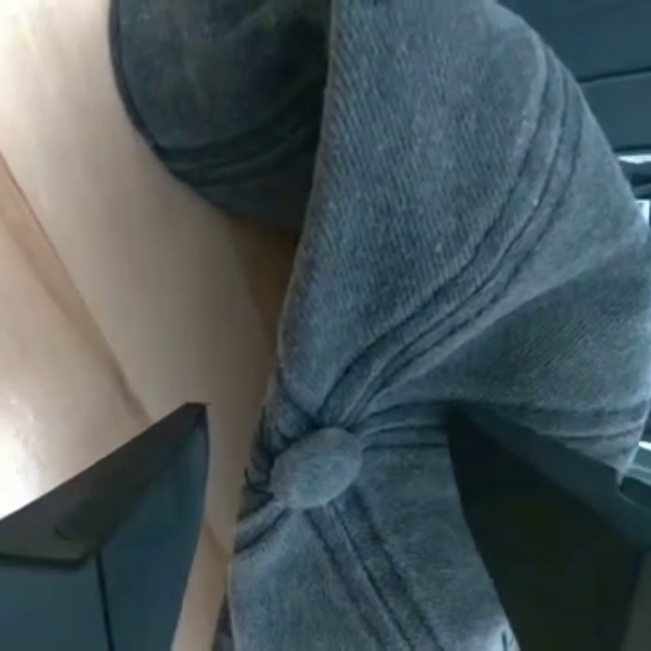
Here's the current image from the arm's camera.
The grey hat sits 6 centimetres from the gripper's fingertips.
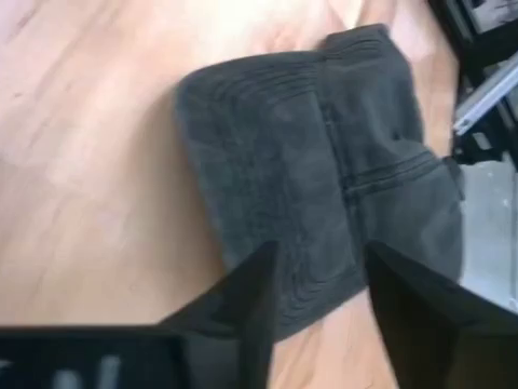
The hat sits 6 centimetres from the gripper's fingertips.
